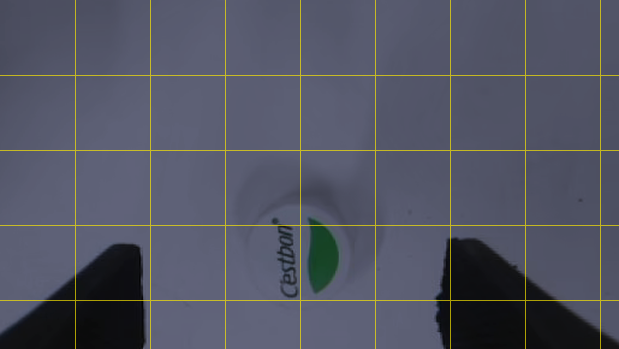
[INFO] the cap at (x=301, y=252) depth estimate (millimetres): 162
